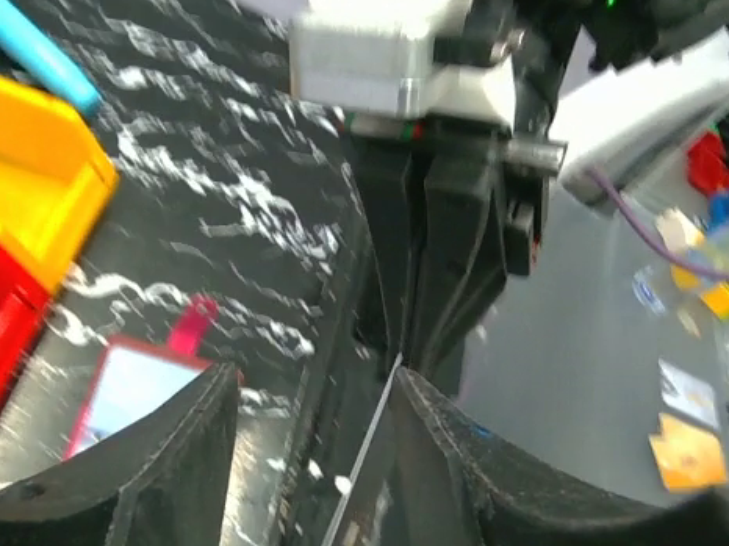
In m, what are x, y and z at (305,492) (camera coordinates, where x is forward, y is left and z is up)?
(0.461, 0.045, -0.168)

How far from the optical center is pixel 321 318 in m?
0.540

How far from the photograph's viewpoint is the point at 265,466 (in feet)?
1.480

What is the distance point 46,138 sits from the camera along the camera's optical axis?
0.444 m

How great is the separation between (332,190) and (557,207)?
32.1cm

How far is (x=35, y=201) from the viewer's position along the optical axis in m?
0.462

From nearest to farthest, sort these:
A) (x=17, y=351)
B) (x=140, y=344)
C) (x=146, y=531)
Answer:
1. (x=146, y=531)
2. (x=17, y=351)
3. (x=140, y=344)

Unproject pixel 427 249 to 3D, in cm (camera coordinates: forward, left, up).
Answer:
(23.5, -2.4, 0.9)

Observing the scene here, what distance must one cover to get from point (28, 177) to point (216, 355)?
205 mm

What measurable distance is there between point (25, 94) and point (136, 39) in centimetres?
20.6

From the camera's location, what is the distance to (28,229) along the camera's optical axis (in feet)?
1.472

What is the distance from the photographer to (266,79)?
654 millimetres

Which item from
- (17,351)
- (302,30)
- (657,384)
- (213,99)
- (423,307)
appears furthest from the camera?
(657,384)

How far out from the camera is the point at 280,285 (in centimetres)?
53.6

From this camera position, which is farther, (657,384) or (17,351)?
(657,384)

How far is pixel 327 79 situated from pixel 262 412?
0.346 meters

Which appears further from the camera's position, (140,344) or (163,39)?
(163,39)

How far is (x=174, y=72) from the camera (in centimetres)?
59.7

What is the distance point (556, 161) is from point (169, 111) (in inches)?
17.69

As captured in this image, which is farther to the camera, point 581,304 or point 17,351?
point 581,304

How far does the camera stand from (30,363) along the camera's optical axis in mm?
406

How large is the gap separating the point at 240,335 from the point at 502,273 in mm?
275

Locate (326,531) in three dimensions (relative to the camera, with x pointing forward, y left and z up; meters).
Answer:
(0.452, 0.029, -0.195)
